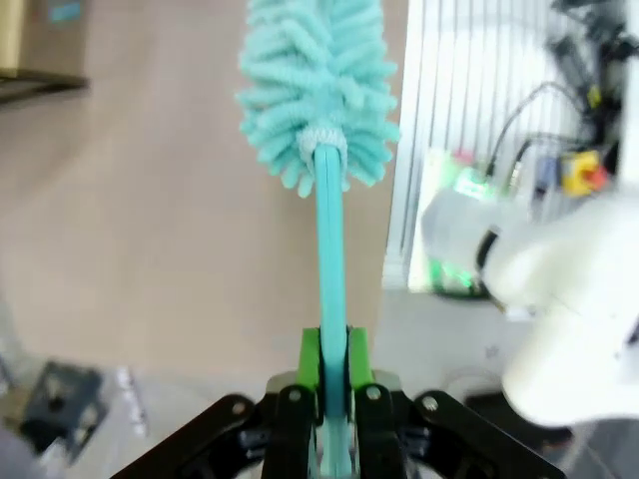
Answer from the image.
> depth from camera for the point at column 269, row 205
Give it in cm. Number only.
44
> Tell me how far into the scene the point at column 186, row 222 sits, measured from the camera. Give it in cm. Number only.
43
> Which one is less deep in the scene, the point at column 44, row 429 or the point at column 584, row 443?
point at column 44, row 429
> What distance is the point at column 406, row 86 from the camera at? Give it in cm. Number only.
54
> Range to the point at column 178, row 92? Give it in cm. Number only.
38
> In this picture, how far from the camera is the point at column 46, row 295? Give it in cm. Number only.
43
